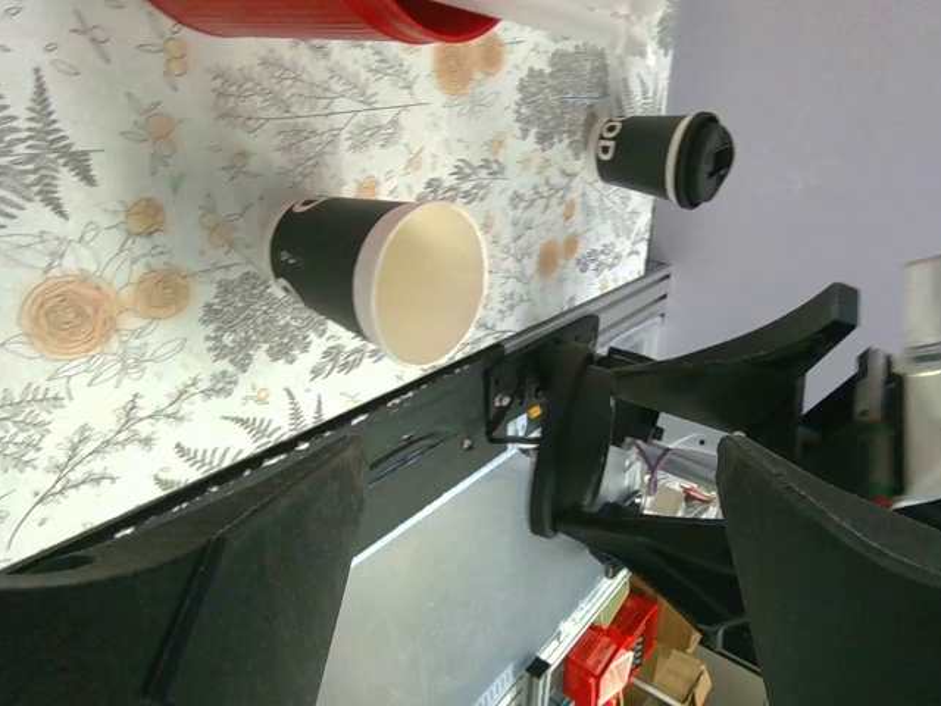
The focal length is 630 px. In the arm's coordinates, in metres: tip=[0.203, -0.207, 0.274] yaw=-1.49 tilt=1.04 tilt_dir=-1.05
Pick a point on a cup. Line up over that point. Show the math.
Cup: at (380, 261)
Where the gripper would land: (45, 245)
Offset right in the picture: about 0.092 m
Offset up in the picture: about -0.012 m
Picture right, in the arm's axes = (cos(yaw), sin(yaw)) = (cos(-1.49), sin(-1.49)) = (0.081, -0.997)
Picture up, in the arm's axes = (-sin(yaw), cos(yaw)) = (0.997, 0.081)
Move = offset right * picture right + offset up * picture up = 0.092 * (0.081, -0.997) + (-0.012) * (0.997, 0.081) = (-0.005, -0.093) m
Target = tip + move = (0.203, -0.207) + (-0.005, -0.093) = (0.198, -0.300) m
Distance to move = sqrt((-0.005)^2 + (-0.093)^2) = 0.093 m
Lined up to begin with (within 0.02 m)? 0.093 >= 0.02, so no
